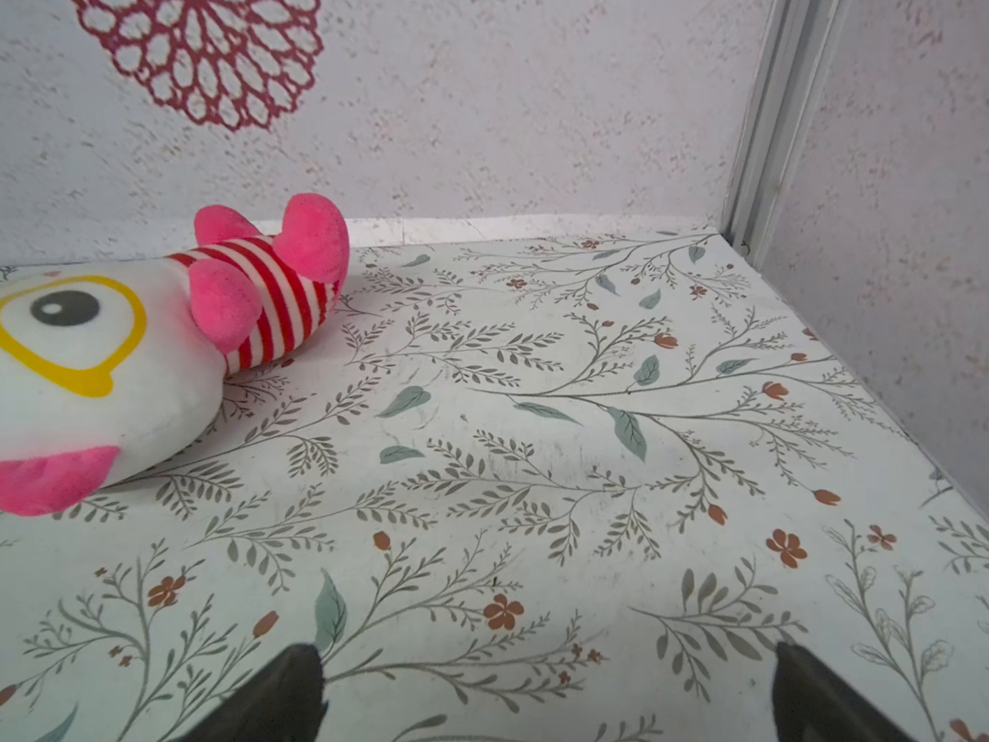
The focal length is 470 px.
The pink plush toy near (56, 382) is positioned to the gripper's left.
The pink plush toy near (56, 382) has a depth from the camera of 179 mm.
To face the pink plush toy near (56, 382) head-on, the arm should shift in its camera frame up.
